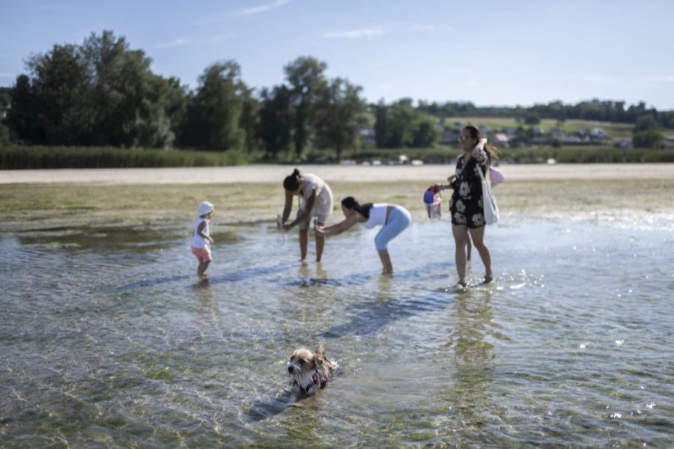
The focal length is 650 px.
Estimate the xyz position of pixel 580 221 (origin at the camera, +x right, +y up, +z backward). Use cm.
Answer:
(654, 9, -1742)

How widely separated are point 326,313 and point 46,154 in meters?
42.2

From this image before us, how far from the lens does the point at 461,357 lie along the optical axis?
6.04 meters

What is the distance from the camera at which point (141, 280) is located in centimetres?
978

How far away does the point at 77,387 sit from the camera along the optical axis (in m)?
5.27

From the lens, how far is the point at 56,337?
6746mm

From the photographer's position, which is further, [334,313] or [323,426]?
[334,313]

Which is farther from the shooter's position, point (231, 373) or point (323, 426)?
point (231, 373)

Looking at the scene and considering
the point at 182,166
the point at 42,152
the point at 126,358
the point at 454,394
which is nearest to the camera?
the point at 454,394

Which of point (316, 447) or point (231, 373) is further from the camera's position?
point (231, 373)

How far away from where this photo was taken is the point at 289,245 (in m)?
13.8

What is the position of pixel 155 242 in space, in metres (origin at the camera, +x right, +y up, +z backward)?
(-3.88, -0.39, -13.82)

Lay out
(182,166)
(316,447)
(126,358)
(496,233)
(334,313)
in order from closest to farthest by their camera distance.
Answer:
1. (316,447)
2. (126,358)
3. (334,313)
4. (496,233)
5. (182,166)

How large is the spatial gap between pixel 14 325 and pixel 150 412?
10.9 feet

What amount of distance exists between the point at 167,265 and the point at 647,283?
300 inches

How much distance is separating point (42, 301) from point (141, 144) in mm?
64715

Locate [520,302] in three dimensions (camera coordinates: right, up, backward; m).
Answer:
(2.33, -1.00, -8.24)

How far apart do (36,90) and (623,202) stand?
60.1m

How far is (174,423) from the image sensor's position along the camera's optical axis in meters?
4.56

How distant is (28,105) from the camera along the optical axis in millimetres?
62906

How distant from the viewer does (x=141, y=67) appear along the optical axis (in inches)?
2849

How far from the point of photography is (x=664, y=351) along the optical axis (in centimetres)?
604

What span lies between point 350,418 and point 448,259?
7.46 m
